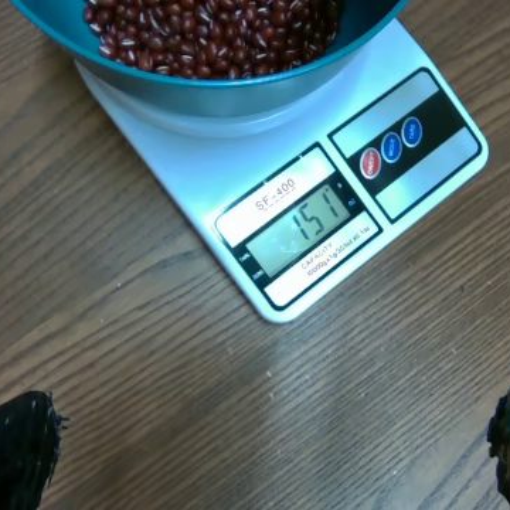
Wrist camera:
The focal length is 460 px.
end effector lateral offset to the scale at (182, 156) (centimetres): left by 4.8
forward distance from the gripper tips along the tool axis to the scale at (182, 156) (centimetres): 14.9
